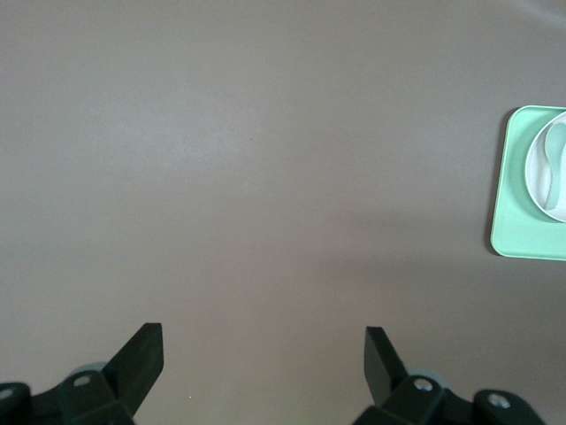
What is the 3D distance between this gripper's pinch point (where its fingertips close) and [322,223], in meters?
0.466

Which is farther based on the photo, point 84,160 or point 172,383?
point 172,383

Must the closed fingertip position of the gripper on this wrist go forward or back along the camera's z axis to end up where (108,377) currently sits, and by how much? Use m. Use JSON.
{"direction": "back", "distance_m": 0.049}

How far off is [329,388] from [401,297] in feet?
0.732

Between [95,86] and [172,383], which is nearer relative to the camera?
[95,86]

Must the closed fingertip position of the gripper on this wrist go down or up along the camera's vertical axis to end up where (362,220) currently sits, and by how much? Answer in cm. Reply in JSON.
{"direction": "up", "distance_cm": 5.5}

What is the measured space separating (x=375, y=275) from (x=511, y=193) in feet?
0.925

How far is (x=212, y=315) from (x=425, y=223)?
42.9 centimetres

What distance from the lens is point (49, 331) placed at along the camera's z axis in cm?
65.3

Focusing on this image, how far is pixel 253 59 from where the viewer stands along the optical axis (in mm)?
590

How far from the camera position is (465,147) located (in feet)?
1.978

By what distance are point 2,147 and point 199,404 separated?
0.601 meters

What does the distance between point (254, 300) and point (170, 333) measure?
174 mm

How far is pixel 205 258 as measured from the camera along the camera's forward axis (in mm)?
632

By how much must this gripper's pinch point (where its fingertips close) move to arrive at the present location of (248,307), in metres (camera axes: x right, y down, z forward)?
(-0.059, 0.109, 0.477)

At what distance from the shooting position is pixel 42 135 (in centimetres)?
60.9

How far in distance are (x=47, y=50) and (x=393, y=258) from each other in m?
0.714

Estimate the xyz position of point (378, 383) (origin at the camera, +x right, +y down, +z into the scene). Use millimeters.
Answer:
(34, 62, 126)

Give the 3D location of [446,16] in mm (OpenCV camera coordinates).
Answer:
(273, -340, 578)

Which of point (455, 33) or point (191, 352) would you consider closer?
point (455, 33)

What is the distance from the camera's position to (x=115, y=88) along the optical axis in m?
0.598

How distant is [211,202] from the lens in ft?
2.033

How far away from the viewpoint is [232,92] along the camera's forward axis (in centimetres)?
59.7

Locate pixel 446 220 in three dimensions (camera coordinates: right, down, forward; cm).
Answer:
(29.0, 0.8, 61.8)

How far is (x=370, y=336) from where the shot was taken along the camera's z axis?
14.3 cm
